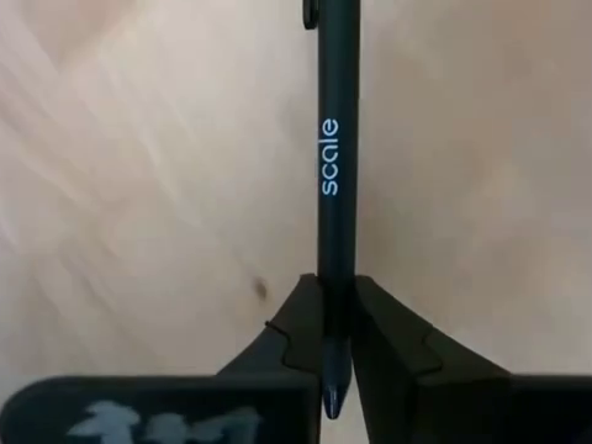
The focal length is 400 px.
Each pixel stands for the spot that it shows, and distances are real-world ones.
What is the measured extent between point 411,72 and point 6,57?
4.81 inches

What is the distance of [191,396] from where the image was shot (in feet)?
0.113

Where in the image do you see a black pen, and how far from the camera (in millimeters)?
(328, 135), 87 millimeters

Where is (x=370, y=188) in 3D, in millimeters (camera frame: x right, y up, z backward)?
(21, 10, -114)

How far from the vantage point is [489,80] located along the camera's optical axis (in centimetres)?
11.0

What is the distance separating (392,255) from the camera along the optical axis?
0.114 metres

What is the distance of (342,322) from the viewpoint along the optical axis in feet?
0.313

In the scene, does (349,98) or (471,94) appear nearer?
(349,98)

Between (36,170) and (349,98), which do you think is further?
(36,170)

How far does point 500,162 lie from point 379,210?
0.118ft

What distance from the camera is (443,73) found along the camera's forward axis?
0.111m

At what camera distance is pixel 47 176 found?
0.122 metres

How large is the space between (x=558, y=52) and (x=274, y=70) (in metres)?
0.078

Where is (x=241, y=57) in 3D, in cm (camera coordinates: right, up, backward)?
(-1.6, 4.8, -11.6)

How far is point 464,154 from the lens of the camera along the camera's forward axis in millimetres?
111

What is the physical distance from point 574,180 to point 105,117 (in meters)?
0.136

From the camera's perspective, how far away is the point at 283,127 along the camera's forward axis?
0.115 metres

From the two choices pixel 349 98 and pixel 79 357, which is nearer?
pixel 349 98
